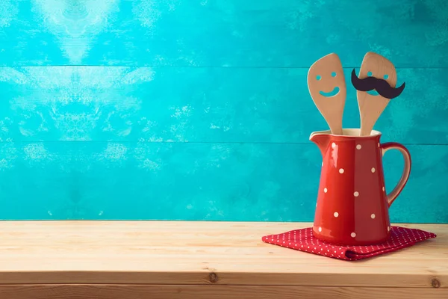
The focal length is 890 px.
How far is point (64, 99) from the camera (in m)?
1.725
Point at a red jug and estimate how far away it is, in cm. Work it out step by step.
Position in the image: (355, 188)
Endpoints: (352, 244), (358, 128)
Size in pixels = √((358 − 352)² + (244 − 128)²) = 116 px
Physical size ≈ 19.0 cm
Distance = focal length × physical size ÷ size in pixels = 890 × 19.0 ÷ 116 = 145.8 cm
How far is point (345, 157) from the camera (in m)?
1.466
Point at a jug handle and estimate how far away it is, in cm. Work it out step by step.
Position in the image: (405, 169)
Endpoints: (391, 204), (398, 143)
Size in pixels = √((398 − 391)² + (204 − 143)²) = 61 px
Physical size ≈ 10.6 cm
Distance = focal length × physical size ÷ size in pixels = 890 × 10.6 ÷ 61 = 154.7 cm
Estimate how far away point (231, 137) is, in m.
1.728
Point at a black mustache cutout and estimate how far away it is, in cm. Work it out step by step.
Position in the image: (376, 86)
Endpoints: (352, 79), (402, 92)
Size in pixels = √((402 − 352)² + (92 − 79)²) = 52 px
Physical size ≈ 8.6 cm
Distance = focal length × physical size ÷ size in pixels = 890 × 8.6 ÷ 52 = 147.2 cm
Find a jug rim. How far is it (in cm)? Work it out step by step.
Position in the image: (348, 133)
Endpoints: (311, 133), (381, 134)
Size in pixels = √((381 − 311)² + (134 − 133)²) = 70 px
Physical size ≈ 12.1 cm
Distance = focal length × physical size ÷ size in pixels = 890 × 12.1 ÷ 70 = 153.8 cm
